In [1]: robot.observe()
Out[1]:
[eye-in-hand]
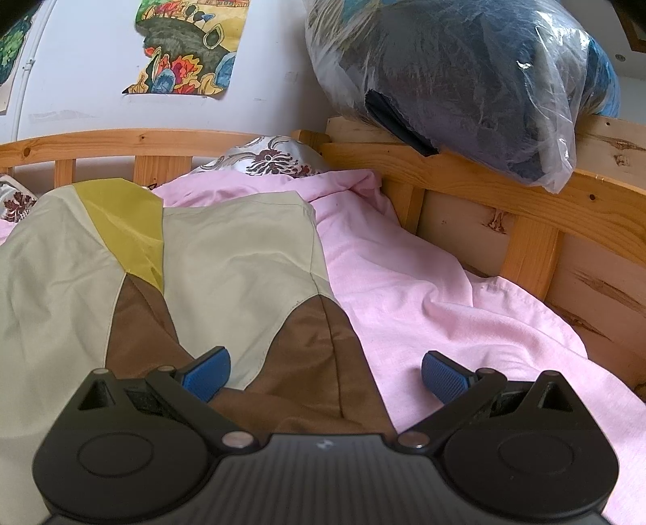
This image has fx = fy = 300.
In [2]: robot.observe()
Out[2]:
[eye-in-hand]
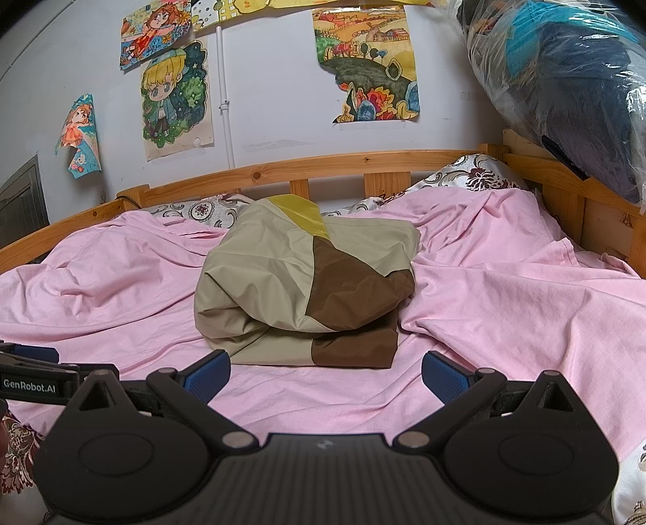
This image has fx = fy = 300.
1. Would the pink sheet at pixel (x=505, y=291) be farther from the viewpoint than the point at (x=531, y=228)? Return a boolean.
false
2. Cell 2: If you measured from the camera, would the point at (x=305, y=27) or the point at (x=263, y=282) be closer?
Looking at the point at (x=305, y=27) and the point at (x=263, y=282), what sits nearer the lens is the point at (x=263, y=282).
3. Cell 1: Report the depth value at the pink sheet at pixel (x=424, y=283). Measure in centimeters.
The pink sheet at pixel (x=424, y=283) has a depth from the camera of 24.2 cm.
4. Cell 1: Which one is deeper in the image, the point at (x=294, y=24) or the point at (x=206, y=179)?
In terms of distance to the camera, between the point at (x=206, y=179) and the point at (x=294, y=24) the larger belongs to the point at (x=294, y=24).
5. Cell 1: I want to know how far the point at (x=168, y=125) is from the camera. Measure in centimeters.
The depth of the point at (x=168, y=125) is 50.7 cm.
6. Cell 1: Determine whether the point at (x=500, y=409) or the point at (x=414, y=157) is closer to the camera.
Of the point at (x=500, y=409) and the point at (x=414, y=157), the camera is closer to the point at (x=500, y=409).
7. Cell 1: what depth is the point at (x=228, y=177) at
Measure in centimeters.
The point at (x=228, y=177) lies at roughly 36.1 cm from the camera.
